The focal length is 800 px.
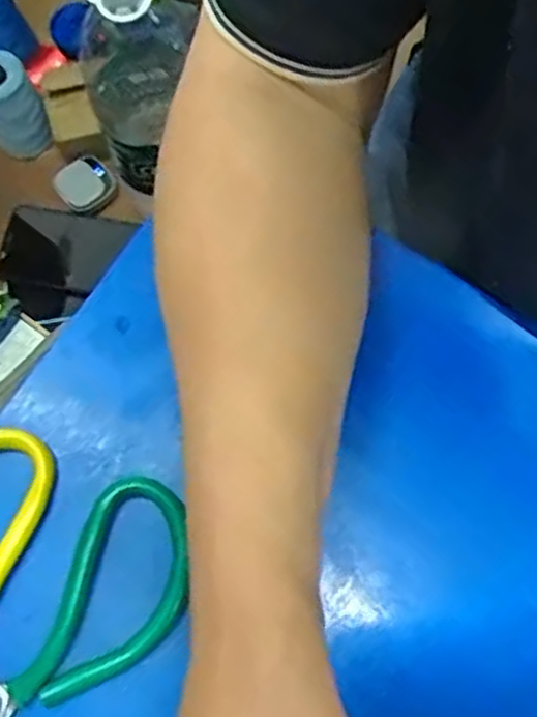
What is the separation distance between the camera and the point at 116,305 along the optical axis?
387mm

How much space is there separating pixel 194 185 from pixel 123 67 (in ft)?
1.59

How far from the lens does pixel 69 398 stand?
374 millimetres

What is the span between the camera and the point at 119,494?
0.36m

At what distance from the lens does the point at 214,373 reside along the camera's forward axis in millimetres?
287

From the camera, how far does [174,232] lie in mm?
314

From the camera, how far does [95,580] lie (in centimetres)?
35.1

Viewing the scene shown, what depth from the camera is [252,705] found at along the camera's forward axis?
0.22 meters

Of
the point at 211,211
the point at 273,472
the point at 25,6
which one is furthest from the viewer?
the point at 25,6

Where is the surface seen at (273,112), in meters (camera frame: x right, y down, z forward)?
(0.002, -0.095, 0.306)

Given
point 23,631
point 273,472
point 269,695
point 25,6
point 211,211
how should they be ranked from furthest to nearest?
point 25,6 → point 23,631 → point 211,211 → point 273,472 → point 269,695

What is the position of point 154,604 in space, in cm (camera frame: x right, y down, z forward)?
(-5.0, 10.8, 35.2)

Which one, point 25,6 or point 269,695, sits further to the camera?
point 25,6

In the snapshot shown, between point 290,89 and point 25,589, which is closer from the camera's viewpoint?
point 290,89

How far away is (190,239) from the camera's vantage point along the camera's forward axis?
30.7 cm

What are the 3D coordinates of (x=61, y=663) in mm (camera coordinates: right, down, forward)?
(-88, 130, 339)

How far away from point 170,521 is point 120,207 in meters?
0.59

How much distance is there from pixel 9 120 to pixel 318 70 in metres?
0.60

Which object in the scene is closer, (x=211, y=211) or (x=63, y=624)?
(x=211, y=211)

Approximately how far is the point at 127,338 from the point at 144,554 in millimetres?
102

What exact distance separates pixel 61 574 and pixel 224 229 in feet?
0.56

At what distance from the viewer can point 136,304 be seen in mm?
386

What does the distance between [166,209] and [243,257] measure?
0.146ft
